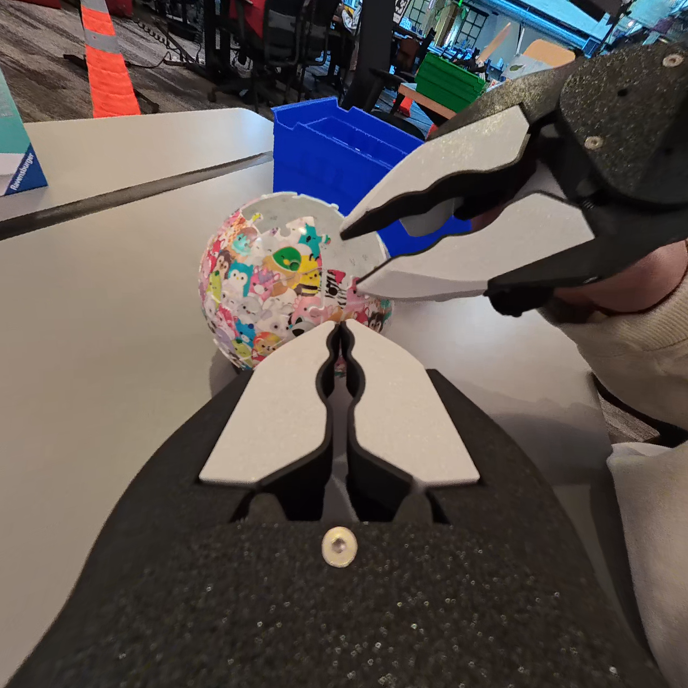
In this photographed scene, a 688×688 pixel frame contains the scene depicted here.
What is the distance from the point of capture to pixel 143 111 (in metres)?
1.906

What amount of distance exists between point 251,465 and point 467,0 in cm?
780.4

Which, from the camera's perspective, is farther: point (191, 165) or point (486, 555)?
point (191, 165)

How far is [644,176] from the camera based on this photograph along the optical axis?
0.348ft

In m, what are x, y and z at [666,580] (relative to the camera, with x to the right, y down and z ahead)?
(0.212, 0.156, 0.192)

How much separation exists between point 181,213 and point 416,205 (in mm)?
301

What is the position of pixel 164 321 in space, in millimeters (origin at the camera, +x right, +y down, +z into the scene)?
(-147, -19, 236)

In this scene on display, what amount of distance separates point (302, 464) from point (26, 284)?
28.4 cm

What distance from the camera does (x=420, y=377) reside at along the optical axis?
0.302ft

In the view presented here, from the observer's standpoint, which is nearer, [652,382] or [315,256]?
[315,256]

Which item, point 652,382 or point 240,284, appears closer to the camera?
point 240,284

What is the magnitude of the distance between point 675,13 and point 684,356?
7.774 metres

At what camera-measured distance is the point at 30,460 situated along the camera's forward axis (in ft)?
0.513

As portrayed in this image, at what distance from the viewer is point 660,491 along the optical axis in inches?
8.70

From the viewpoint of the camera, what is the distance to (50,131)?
346mm

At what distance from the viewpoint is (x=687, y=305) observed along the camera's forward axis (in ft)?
0.538

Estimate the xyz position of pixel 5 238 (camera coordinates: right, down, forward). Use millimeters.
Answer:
(-277, -86, 237)

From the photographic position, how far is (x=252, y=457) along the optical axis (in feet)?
0.222

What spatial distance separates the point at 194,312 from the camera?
0.820 feet

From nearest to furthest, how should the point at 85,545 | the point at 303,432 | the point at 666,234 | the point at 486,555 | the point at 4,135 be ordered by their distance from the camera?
the point at 486,555 < the point at 303,432 < the point at 666,234 < the point at 85,545 < the point at 4,135

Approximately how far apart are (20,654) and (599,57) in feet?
1.109

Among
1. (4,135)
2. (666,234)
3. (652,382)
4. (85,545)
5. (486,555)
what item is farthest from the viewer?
(4,135)

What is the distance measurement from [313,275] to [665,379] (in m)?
0.248
